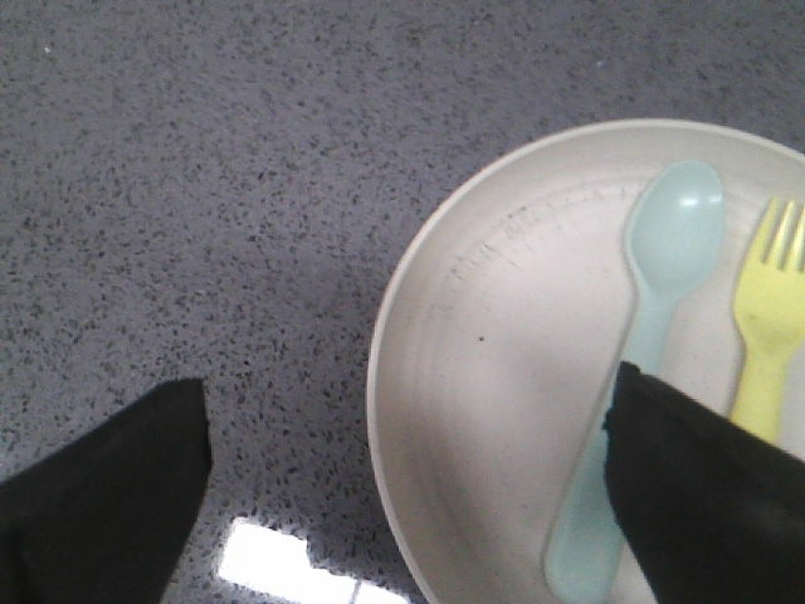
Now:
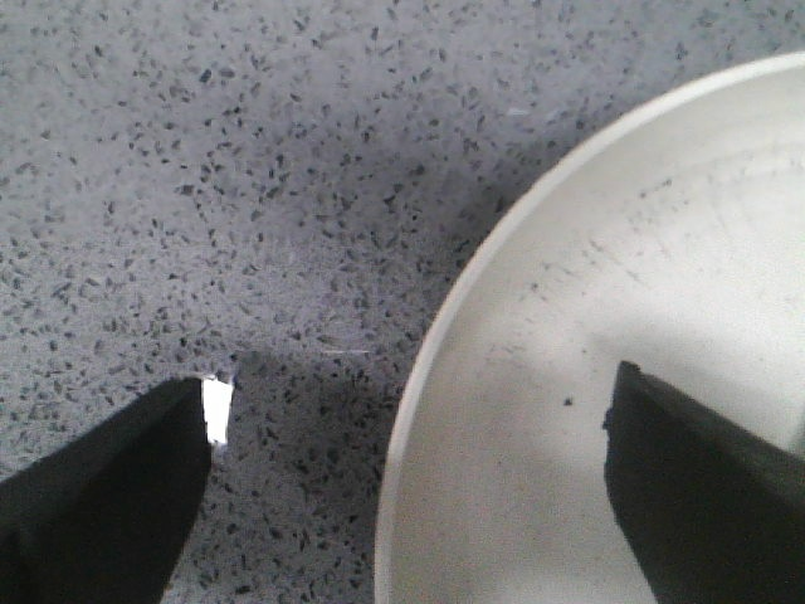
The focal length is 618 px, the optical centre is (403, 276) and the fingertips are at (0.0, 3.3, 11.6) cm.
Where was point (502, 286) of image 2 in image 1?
[432, 269]
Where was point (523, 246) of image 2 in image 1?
[441, 245]
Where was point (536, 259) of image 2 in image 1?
[451, 254]
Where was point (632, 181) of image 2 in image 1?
[501, 208]
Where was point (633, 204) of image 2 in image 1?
[505, 221]
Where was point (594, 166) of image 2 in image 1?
[473, 197]
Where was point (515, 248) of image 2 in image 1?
[435, 246]
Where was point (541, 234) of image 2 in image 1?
[451, 239]
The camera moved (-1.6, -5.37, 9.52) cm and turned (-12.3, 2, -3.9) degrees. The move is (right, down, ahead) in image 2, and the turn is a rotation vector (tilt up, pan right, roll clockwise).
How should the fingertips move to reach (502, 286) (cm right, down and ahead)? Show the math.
Same point in image 1: (432, 269)
Lens distortion: small
With the camera's turn undone = (432, 269) rotated by (12.3, -2, 3.9) degrees = (416, 135)
Shift in y = 135 − 286 = -151 px
Pixels from centre = 135 − 276 = -141 px
Depth = (focal length × move down − pixels from centre × move ahead) ÷ shift = (618 × (-5.37) − (-141) × 9.52) ÷ (-151) = (-3318.66 − (-1342.32)) ÷ (-151) = -1976.34 ÷ (-151) = 13.1 cm
Right of the camera = (x − centre x) × depth ÷ focal length = (502 − 403) × 13.1 ÷ 618 = 2.1 cm
Down from the camera = (y − centre y) × depth ÷ focal length = (286 − 276) × 13.1 ÷ 618 = 0.2 cm
Offset = (right, down, depth) − fingertips = (2.1, 0.2, 13.1) − (0.0, 3.3, 11.6) = (2.1, -3.1, 1.5) cm
Would closing now pinch that exact spot? no
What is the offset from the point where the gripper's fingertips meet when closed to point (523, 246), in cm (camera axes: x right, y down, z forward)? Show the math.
Same point in image 1: (441, 245)
Lens distortion: small
With the camera's turn undone = (441, 245) rotated by (12.3, -2, 3.9) degrees = (427, 111)
Shift in y = 111 − 246 = -135 px
Pixels from centre = 111 − 276 = -165 px
Depth = (focal length × move down − pixels from centre × move ahead) ÷ shift = (618 × (-5.37) − (-165) × 9.52) ÷ (-135) = (-3318.66 − (-1570.8)) ÷ (-135) = -1747.86 ÷ (-135) = 12.9 cm
Right of the camera = (x − centre x) × depth ÷ focal length = (523 − 403) × 12.9 ÷ 618 = 2.5 cm
Down from the camera = (y − centre y) × depth ÷ focal length = (246 − 276) × 12.9 ÷ 618 = -0.6 cm
Offset = (right, down, depth) − fingertips = (2.5, -0.6, 12.9) − (0.0, 3.3, 11.6) = (2.5, -3.9, 1.3) cm
Would closing now pinch that exact spot? no
